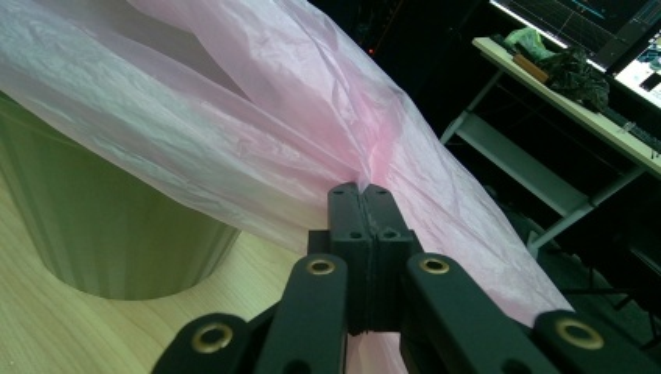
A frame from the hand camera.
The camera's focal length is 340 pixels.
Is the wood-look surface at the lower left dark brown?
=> No, the wood-look surface there is a light, pale colour.
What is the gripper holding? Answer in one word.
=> Bag
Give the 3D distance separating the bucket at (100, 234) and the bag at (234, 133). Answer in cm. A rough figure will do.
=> 14 cm
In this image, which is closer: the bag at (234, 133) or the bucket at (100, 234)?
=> The bag
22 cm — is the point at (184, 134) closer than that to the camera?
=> Yes
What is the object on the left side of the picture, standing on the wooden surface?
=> It is a green bin or bucket.
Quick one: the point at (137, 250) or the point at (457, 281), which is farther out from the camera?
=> The point at (137, 250)
